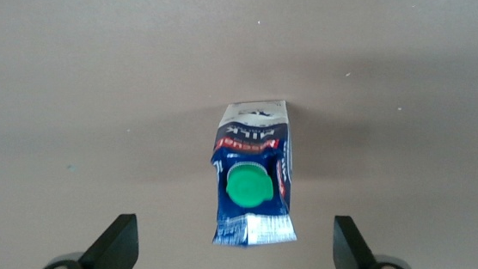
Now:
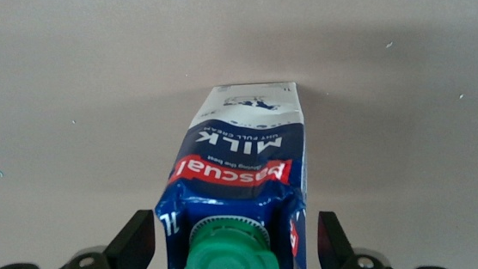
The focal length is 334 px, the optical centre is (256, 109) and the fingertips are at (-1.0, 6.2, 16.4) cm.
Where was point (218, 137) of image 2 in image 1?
[238, 130]
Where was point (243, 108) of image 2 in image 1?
[251, 116]
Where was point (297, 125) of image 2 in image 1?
[284, 124]
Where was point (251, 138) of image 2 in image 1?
[256, 131]
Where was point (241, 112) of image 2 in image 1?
[249, 117]
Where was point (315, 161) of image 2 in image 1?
[300, 156]
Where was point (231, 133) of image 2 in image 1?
[245, 128]
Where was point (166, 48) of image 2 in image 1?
[196, 78]
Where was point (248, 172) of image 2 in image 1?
[255, 145]
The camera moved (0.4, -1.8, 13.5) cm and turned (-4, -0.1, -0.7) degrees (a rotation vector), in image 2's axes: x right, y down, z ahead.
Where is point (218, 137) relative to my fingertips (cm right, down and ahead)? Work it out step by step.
Same point in image 1: (238, 130)
Lens distortion: small
Without the rotation = (238, 130) rotated by (4, 0.1, 0.7) degrees = (239, 106)
Parallax in y = 106 - 137 = -31 px
Pixels from centre = 106 - 109 = -3 px
Depth = (focal length * move down - pixels from centre * move ahead) / parallax = (334 * (-1.8) - (-3) * 13.5) / (-31) = (-601.2 - (-40.5)) / (-31) = -560.7 / (-31) = 18.1 cm
Right of the camera = (x - centre x) * depth / focal length = (218 - 256) * 18.1 / 334 = -2.1 cm
Down from the camera = (y - centre y) * depth / focal length = (137 - 109) * 18.1 / 334 = 1.5 cm
From the fingertips = (right, down, depth) - fingertips = (-2.1, 1.5, 18.1) - (-1.0, 6.2, 16.4) = (-1.1, -4.7, 1.7) cm
Between the fingers? no
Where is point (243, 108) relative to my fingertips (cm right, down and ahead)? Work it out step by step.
Same point in image 1: (251, 116)
Lens distortion: small, but the point shifts too little to triangulate reliably
Depth by eye ≈ 22.5 cm
Right of the camera = (x - centre x) * depth / focal length = (243 - 256) * 22.5 / 334 = -0.9 cm
Down from the camera = (y - centre y) * depth / focal length = (108 - 109) * 22.5 / 334 = -0.1 cm
From the fingertips = (right, down, depth) - fingertips = (-0.9, -0.1, 22.5) - (-1.0, 6.2, 16.4) = (0.1, -6.3, 6.1) cm
Between the fingers? no
